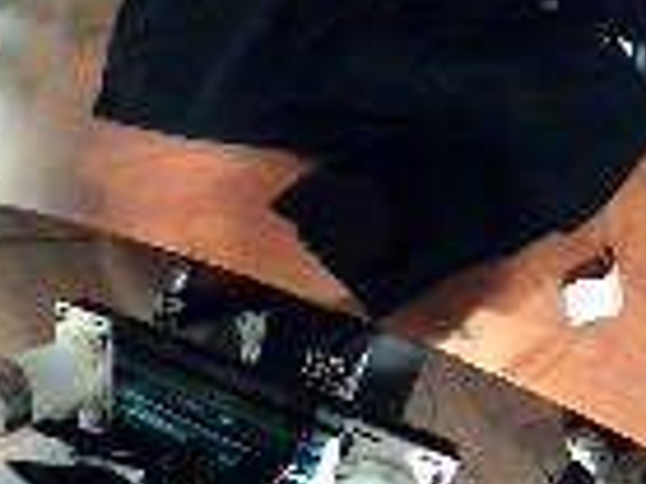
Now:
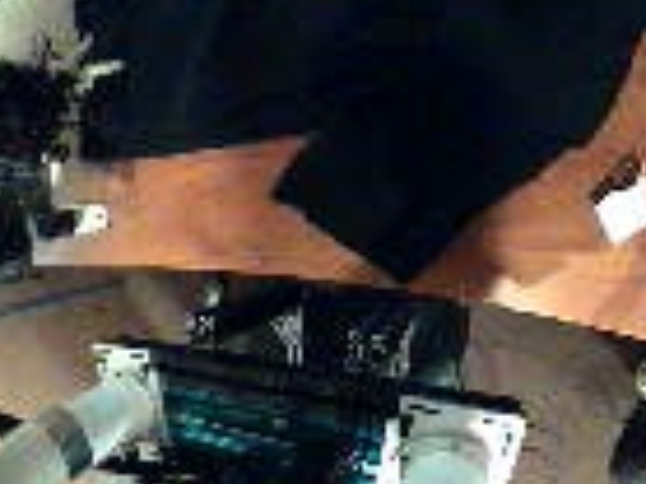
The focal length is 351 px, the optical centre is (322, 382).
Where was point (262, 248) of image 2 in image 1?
[248, 252]
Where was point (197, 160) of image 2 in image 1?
[207, 150]
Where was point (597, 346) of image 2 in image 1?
[537, 409]
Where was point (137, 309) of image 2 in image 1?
[101, 272]
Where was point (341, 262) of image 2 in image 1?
[321, 284]
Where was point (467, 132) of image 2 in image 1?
[467, 195]
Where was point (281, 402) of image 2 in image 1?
[230, 399]
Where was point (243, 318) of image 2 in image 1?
[208, 308]
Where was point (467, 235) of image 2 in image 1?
[443, 287]
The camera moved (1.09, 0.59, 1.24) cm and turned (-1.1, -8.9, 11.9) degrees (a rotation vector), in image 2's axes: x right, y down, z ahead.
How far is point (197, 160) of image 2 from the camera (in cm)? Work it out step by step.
Same point in image 1: (207, 150)
Lens distortion: too large to triangulate
Estimated depth ≈ 28.2 cm
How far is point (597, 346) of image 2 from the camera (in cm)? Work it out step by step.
Same point in image 1: (537, 409)
Lens distortion: too large to triangulate
Estimated depth ≈ 83.3 cm
